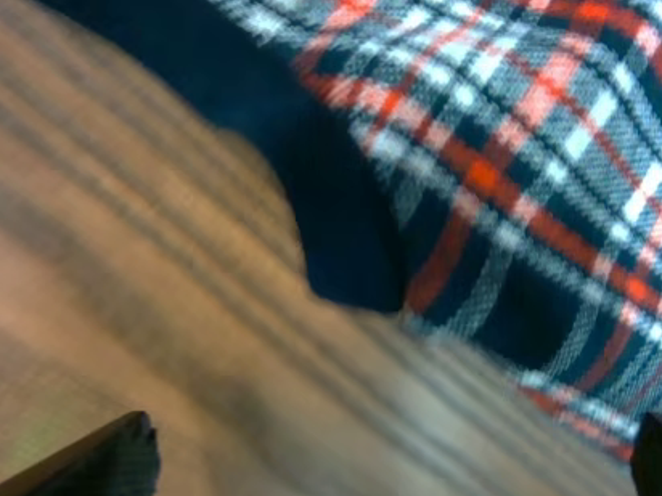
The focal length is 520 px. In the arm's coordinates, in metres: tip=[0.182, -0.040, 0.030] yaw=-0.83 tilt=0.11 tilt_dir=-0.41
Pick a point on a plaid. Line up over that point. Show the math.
Plaid: at (632, 126)
Spot straight below the gripper: (379, 313)
Gap right in the image ≈ 0.060 m
Gap up in the image ≈ 0.048 m
Image right, in the arm's axes = (cos(yaw), sin(yaw)) = (cos(-0.83), sin(-0.83)) = (0.675, -0.738)
Image up, in the arm's axes = (-sin(yaw), cos(yaw)) = (0.738, 0.675)
Move = gap right * image right + gap up * image up = 0.060 * (0.675, -0.738) + 0.048 * (0.738, 0.675) = (0.076, -0.012) m
Goal = tip + move = (0.182, -0.040) + (0.076, -0.012) = (0.258, -0.052) m
Distance to move = sqrt(0.076^2 + (-0.012)^2) = 0.077 m
Lined up already (within 0.02 m)? 0.077 >= 0.02, so no
